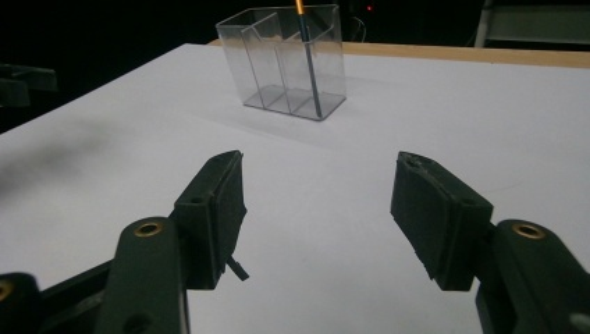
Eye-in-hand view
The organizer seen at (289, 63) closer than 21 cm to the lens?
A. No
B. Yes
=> A. No
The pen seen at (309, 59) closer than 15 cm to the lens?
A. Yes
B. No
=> B. No
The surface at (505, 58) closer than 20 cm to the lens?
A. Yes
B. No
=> B. No
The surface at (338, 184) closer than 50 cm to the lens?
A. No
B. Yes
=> B. Yes
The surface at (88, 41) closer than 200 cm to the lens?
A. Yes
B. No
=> A. Yes
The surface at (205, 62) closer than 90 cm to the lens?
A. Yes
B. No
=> A. Yes
